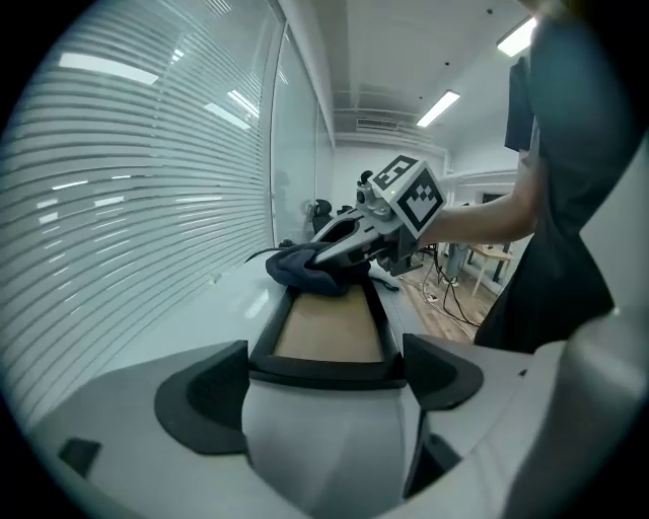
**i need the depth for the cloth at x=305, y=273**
Somewhere near 0.184 metres.

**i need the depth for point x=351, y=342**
Somewhere near 0.105 metres.

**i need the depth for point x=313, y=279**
Somewhere near 0.185 metres.

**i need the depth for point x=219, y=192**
Somewhere near 0.381 metres.

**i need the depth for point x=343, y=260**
Somewhere near 0.186 metres.

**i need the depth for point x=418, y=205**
Somewhere near 0.140 metres.

